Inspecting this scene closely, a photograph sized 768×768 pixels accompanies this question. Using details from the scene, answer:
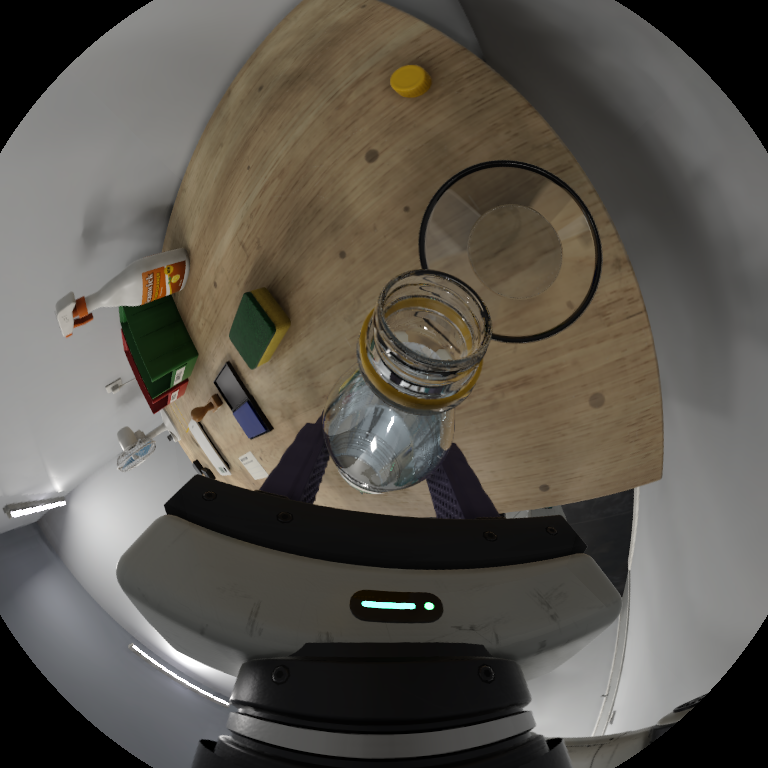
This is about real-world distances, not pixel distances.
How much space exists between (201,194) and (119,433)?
1249 mm

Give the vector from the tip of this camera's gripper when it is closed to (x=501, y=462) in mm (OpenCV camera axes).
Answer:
(122, 48, 41)

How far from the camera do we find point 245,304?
0.281 metres

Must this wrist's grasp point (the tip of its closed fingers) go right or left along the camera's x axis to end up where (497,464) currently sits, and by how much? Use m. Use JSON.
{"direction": "right", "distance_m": 0.119}

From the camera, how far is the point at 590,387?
0.173 metres

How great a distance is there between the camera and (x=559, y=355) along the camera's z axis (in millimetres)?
177

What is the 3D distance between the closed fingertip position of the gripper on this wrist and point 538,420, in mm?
139

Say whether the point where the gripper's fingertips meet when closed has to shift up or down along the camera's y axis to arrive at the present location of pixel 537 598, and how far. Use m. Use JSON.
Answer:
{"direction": "down", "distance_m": 0.018}

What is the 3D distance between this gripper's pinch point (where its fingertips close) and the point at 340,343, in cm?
11.2

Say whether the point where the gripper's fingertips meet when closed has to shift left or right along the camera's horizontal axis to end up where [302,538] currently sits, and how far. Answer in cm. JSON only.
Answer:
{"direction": "left", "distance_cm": 1.7}

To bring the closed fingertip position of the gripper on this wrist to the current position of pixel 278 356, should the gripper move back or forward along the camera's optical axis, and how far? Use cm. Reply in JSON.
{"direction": "forward", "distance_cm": 13.7}

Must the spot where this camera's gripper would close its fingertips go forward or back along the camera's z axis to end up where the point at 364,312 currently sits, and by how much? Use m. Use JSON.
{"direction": "forward", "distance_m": 0.041}

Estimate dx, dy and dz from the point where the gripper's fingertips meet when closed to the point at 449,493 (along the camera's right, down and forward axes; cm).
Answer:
(3.3, 1.7, -9.5)

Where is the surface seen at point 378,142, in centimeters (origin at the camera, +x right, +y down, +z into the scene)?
(-0.5, -20.0, 16.0)

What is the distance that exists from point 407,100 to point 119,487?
123.99 inches

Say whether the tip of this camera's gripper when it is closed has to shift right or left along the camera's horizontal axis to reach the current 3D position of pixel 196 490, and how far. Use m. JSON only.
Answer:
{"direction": "left", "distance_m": 0.052}

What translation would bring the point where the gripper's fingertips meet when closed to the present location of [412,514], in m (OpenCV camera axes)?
(0.045, 0.159, 0.155)

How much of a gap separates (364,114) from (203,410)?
590mm

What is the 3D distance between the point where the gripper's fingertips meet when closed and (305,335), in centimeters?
15.5

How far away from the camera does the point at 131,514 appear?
1.547 meters
